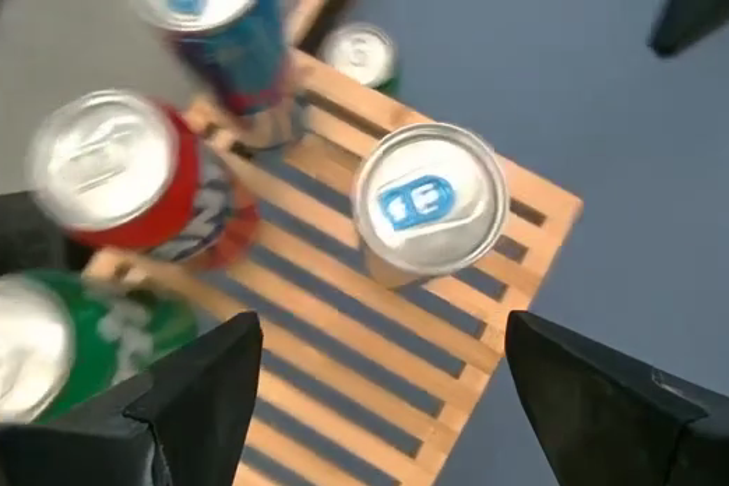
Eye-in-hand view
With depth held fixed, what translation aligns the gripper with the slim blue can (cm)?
right 1.6 cm; up 2.3 cm
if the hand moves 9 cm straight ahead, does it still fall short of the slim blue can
no
